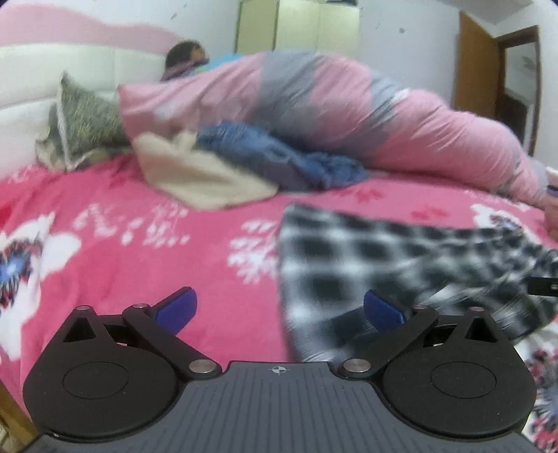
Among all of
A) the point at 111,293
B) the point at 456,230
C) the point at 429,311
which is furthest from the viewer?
the point at 456,230

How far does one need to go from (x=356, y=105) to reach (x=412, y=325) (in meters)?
0.61

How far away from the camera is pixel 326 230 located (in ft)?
0.94

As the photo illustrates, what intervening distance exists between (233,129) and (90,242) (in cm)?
31.4

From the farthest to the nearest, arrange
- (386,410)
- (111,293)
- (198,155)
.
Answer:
(198,155) > (111,293) > (386,410)

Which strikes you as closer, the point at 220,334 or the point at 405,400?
the point at 405,400

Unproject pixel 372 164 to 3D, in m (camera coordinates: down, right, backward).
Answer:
(-0.186, 0.260, -0.687)

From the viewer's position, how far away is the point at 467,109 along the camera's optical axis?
71.10 inches

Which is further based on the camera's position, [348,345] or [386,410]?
[348,345]

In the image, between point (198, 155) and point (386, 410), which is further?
point (198, 155)

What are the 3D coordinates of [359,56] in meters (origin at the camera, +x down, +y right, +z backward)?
(-1.695, 0.768, -2.047)

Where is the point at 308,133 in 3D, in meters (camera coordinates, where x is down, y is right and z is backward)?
(-0.235, 0.068, -0.605)

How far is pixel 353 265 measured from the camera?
0.791 ft

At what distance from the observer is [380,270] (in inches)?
9.45

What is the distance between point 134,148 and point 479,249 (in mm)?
615

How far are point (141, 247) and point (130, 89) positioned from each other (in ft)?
1.28

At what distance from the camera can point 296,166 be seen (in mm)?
447

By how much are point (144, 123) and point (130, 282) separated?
0.41m

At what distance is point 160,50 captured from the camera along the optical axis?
921mm

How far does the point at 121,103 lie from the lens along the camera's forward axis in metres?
0.42

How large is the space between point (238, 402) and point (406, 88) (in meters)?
0.79

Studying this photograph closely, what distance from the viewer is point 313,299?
0.648ft

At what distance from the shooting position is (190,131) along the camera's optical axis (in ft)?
1.72
